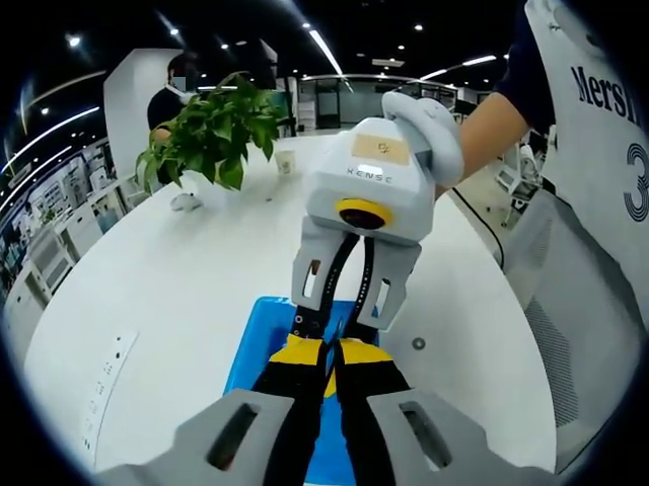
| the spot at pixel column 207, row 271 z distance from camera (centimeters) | 32.2 |
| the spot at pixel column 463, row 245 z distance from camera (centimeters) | 34.5 |
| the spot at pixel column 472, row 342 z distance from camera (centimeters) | 19.4 |
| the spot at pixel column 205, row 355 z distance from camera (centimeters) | 19.9 |
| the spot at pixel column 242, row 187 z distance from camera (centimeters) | 63.1 |
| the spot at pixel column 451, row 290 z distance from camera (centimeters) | 26.5 |
